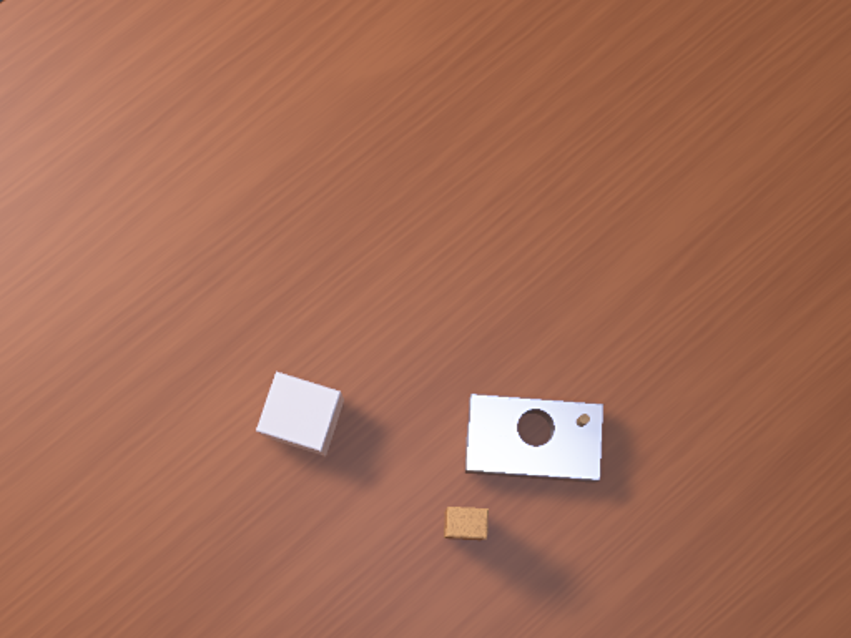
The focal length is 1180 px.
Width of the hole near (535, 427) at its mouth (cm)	2 centimetres
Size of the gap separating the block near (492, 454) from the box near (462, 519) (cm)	2 centimetres
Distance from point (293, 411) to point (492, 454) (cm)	11 centimetres
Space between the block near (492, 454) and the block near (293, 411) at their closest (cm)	7 centimetres
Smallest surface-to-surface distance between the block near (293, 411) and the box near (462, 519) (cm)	7 centimetres
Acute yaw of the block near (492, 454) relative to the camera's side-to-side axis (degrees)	4 degrees
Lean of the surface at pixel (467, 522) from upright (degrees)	90 degrees
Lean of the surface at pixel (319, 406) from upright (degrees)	90 degrees
